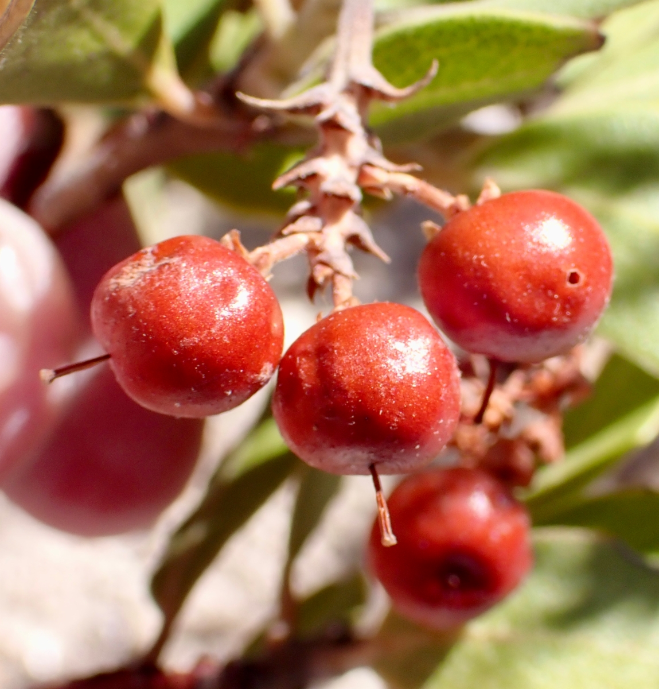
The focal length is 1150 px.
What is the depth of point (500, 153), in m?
0.067
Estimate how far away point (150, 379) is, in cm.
4.3
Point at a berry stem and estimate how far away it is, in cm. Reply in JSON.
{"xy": [382, 511], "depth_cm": 4.5}
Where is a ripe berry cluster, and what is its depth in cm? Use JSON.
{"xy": [376, 376], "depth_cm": 4.2}
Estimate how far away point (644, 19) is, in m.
0.071
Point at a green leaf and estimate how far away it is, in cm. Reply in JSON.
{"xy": [470, 61], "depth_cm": 5.6}
